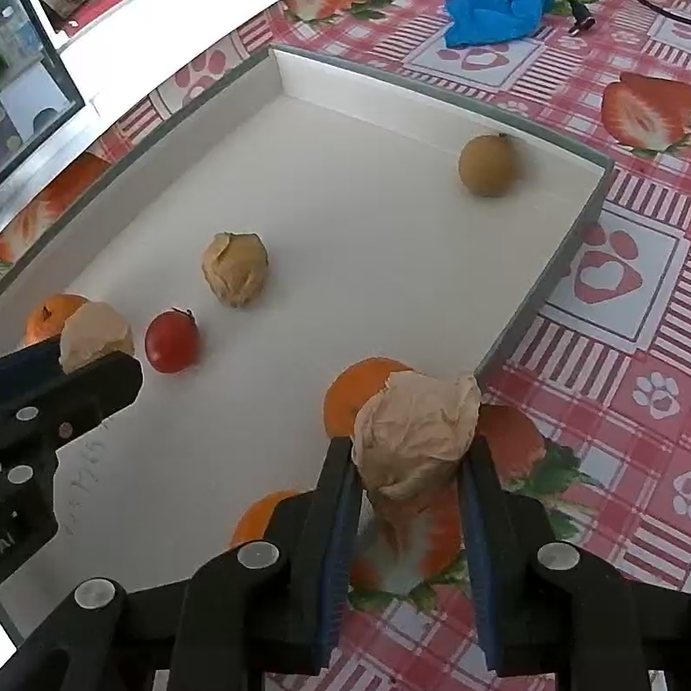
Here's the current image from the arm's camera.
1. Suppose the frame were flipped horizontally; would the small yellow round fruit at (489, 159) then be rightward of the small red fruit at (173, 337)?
no
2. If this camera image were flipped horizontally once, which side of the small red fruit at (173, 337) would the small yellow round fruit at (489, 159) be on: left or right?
left
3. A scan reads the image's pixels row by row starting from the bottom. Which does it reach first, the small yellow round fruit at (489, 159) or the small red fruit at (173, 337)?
the small red fruit
